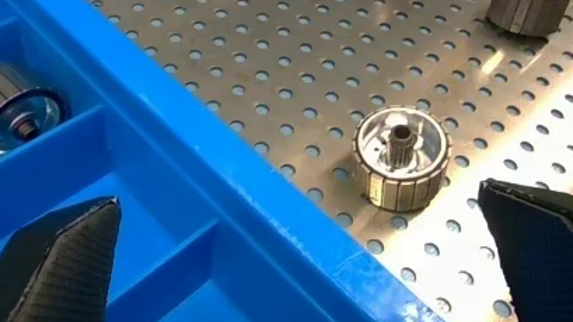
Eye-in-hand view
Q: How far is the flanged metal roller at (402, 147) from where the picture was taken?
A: It's 8.1 inches away.
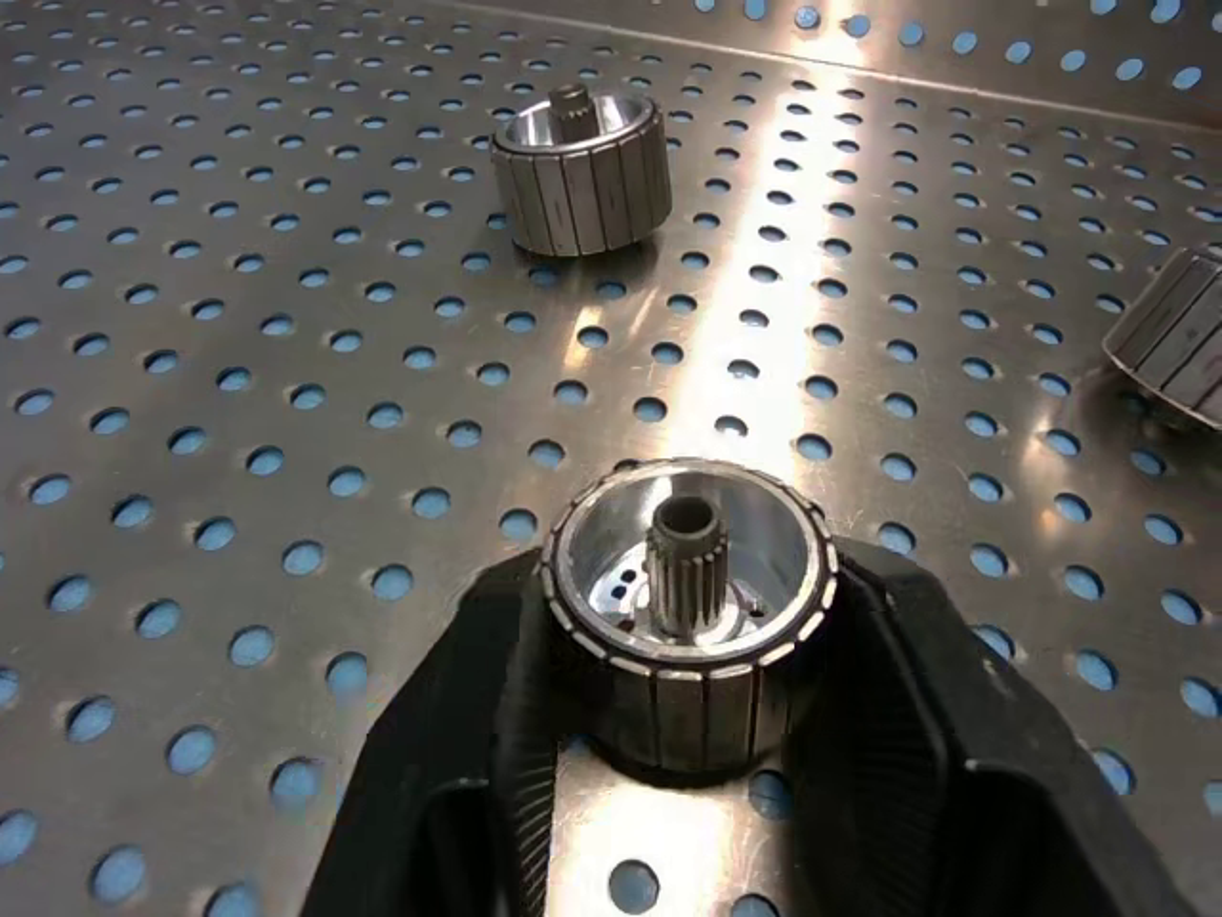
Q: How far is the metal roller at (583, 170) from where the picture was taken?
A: It's 6.1 inches away.
